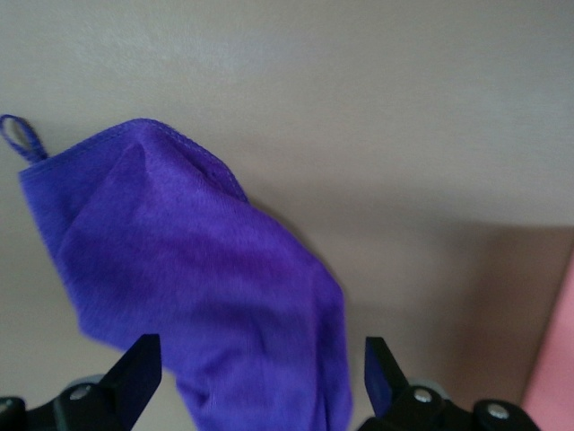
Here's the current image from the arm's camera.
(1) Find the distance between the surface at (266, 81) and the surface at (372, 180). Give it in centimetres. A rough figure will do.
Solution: 8 centimetres
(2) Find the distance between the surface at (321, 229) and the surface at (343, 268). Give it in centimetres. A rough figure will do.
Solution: 3 centimetres
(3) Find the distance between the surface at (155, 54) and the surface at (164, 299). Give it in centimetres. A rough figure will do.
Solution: 14 centimetres
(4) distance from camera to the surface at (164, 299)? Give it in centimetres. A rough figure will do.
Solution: 20 centimetres
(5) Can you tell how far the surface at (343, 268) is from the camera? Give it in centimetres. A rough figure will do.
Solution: 22 centimetres
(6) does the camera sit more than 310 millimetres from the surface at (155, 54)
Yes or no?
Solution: No
